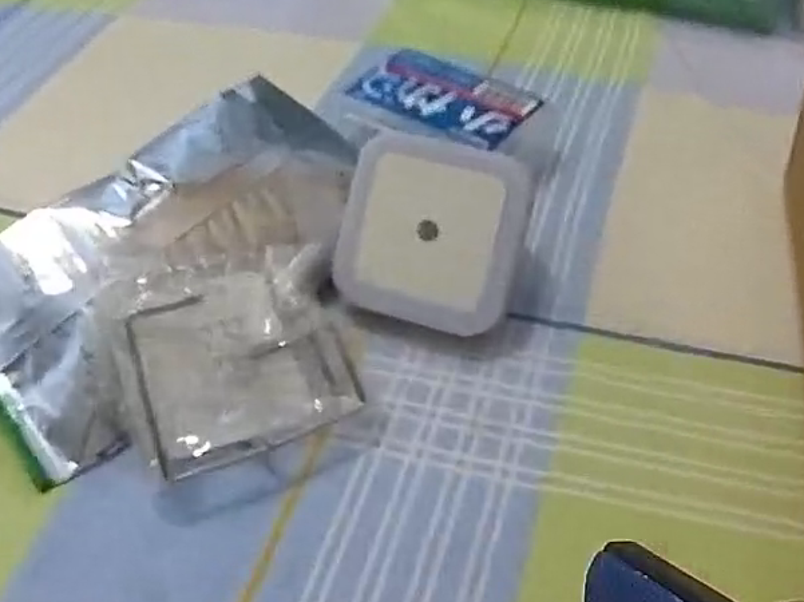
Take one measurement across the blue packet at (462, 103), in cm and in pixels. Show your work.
Real size ≈ 8.4 cm
Opposite edges: (351, 76), (544, 123)
Apparent size = sqrt((544 - 351)^2 + (123 - 76)^2) = 199 px
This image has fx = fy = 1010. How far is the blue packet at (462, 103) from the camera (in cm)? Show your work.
Depth = focal length * real size / apparent size = 1010 * 8.4 / 199 = 42.6 cm
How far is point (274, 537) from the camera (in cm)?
29.4
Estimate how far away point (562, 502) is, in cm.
29.3
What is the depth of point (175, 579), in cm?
28.4
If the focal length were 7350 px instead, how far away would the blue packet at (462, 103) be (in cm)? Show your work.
Depth = focal length * real size / apparent size = 7350 * 8.4 / 199 = 310.3 cm
